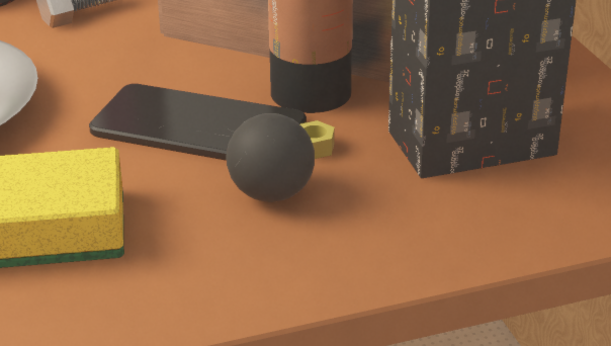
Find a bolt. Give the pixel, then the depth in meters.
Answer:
[70,1], 0.998 meters

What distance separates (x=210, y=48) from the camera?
974mm

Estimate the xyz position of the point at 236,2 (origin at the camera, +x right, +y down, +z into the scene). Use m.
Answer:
(-0.053, -0.131, 0.946)

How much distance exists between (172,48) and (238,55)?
0.055 metres

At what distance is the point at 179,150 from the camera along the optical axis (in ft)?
2.763

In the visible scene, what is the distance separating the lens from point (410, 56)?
79.4 centimetres

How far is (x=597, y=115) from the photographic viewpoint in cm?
88.1

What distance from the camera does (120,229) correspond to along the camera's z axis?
2.412 feet

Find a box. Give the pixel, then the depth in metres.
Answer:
(481, 37), 0.768 metres

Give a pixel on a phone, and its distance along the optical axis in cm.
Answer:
(178, 119), 86.5 cm

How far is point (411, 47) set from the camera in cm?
78.9

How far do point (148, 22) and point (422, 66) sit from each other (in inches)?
12.53

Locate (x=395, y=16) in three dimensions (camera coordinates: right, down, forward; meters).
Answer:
(0.059, -0.103, 0.810)

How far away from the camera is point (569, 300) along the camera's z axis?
0.749 meters

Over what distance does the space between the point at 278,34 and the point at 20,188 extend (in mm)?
222

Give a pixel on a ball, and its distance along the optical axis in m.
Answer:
(270, 157), 0.757 m

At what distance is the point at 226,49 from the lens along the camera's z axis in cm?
97.3
